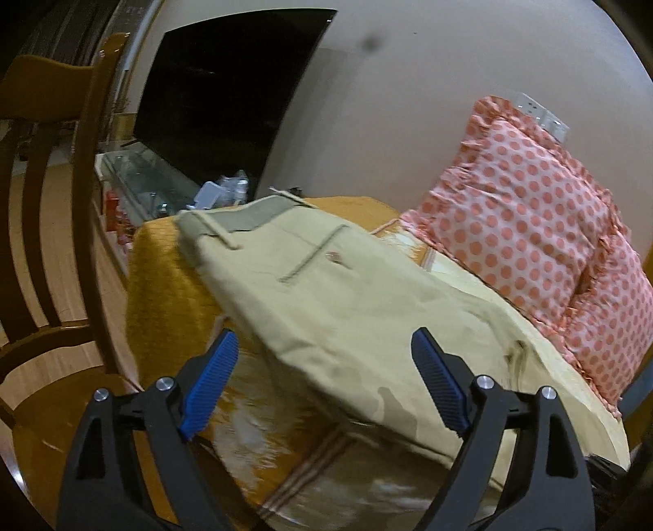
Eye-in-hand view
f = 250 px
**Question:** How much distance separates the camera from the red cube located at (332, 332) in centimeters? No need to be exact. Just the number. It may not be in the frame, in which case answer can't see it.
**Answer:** can't see it

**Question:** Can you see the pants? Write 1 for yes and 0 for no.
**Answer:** 1

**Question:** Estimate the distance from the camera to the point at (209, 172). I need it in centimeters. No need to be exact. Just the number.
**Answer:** 82

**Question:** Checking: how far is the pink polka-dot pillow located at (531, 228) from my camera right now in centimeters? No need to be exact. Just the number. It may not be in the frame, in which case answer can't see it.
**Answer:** 42

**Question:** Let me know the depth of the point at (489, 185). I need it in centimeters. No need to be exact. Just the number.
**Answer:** 46

